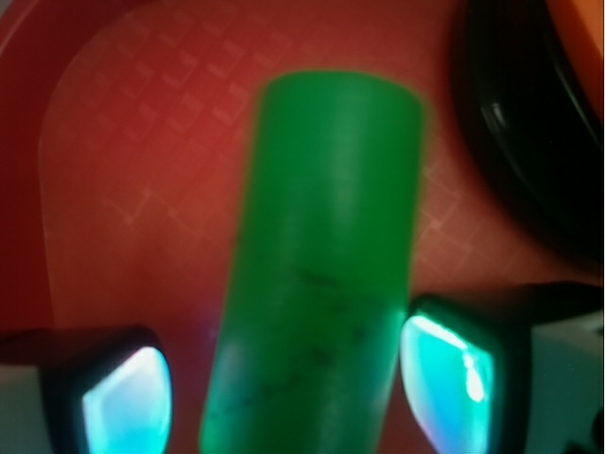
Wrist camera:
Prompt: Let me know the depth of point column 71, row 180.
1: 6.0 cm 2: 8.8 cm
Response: 2

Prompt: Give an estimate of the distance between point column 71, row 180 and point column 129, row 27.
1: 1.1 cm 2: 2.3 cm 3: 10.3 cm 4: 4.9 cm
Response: 4

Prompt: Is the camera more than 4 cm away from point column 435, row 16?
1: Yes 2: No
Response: 1

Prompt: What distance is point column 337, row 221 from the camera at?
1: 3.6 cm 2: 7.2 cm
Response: 2

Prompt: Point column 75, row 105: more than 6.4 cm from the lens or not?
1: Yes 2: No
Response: 1

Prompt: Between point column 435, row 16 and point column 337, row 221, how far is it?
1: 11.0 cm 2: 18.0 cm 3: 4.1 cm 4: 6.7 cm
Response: 4

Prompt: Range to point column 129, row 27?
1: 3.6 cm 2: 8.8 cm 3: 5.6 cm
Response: 2

